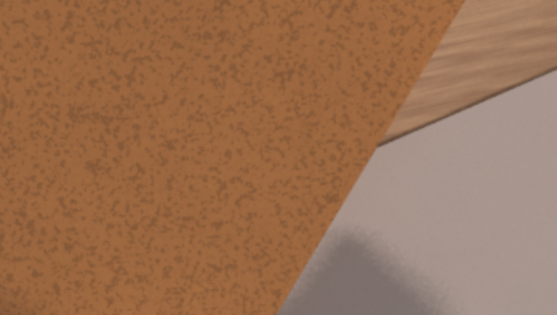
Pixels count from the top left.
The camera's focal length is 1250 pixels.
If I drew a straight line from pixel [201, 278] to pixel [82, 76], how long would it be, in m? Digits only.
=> 0.038
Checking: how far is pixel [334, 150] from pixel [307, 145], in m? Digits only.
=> 0.004
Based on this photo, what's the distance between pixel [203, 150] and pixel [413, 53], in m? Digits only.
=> 0.036
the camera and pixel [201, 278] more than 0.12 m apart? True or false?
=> True.
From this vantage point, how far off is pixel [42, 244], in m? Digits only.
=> 0.200
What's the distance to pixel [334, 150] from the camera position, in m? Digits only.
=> 0.201
